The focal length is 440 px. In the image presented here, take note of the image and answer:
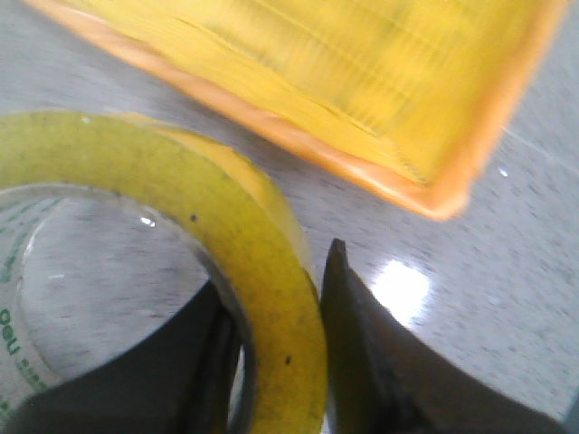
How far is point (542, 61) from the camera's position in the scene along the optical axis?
25.6cm

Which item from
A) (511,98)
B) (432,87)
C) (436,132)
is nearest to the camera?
(511,98)

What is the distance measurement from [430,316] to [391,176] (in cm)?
10.2

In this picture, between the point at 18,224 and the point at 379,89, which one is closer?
the point at 18,224

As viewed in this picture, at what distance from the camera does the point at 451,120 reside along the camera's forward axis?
0.20 meters

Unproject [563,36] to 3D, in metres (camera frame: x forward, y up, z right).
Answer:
(0.257, 0.092, 0.157)

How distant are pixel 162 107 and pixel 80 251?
3.79 inches

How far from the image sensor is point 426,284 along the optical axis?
0.801 ft

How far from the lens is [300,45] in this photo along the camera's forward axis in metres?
0.25

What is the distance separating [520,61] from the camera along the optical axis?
18.3cm

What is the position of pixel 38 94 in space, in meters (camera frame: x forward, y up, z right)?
(0.272, 0.062, -0.153)

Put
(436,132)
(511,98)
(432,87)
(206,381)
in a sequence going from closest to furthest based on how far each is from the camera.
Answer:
1. (206,381)
2. (511,98)
3. (436,132)
4. (432,87)

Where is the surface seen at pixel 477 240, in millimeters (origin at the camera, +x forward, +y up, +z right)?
(246, -24, 103)

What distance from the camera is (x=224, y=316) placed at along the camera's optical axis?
0.318 ft

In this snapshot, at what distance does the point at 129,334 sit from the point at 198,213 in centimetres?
18.7

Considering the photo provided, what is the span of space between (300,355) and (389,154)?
13.1 cm

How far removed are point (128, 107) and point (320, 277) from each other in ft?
0.50

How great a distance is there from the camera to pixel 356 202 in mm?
252

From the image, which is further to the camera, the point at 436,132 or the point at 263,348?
the point at 436,132

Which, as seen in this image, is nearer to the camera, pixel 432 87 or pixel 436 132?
pixel 436 132

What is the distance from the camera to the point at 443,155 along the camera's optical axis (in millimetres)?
183

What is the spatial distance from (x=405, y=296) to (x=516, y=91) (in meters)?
0.12

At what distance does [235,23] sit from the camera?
258mm
